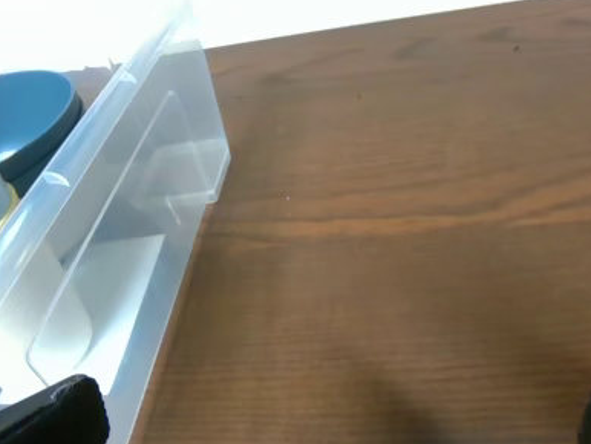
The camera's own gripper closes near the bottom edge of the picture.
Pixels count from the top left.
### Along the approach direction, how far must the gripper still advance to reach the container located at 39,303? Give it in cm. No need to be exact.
8 centimeters forward.

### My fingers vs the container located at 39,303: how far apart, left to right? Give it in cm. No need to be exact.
That's 11 centimeters to the left.

